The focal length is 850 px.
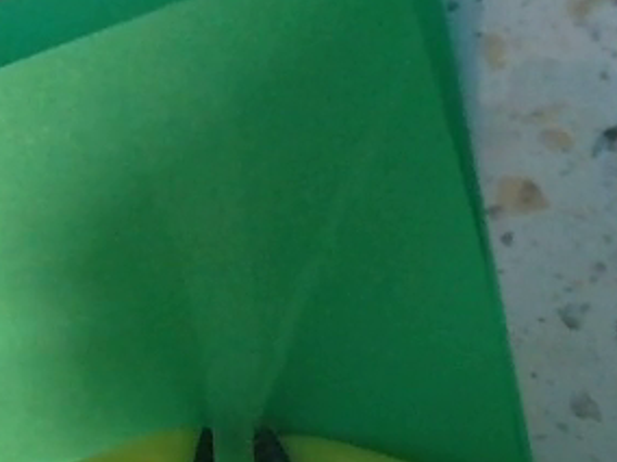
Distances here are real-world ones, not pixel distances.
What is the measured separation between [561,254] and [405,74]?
0.02 metres

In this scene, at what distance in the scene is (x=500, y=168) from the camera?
0.236 feet

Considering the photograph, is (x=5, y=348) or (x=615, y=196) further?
(x=5, y=348)

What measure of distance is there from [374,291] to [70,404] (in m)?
0.04

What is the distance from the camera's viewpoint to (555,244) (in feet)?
0.24

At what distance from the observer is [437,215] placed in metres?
0.08

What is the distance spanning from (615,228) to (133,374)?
5.3cm

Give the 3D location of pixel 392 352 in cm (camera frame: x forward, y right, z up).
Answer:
(8.4, 0.8, -1.1)

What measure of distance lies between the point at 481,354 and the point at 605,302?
0.49 inches

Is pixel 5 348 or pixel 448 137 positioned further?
pixel 5 348

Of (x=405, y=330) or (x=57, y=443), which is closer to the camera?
(x=405, y=330)

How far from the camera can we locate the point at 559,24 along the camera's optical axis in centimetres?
6.6

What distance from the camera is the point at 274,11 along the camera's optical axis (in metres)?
0.07

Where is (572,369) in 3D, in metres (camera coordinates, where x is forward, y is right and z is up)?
(0.076, 0.022, -0.012)

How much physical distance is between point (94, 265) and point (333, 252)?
0.03 m

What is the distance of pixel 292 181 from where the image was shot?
80 mm

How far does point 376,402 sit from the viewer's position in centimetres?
8.7

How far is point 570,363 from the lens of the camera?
76mm

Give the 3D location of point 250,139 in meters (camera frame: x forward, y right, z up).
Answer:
(0.079, -0.005, 0.009)

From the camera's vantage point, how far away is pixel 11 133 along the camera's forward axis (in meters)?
0.09
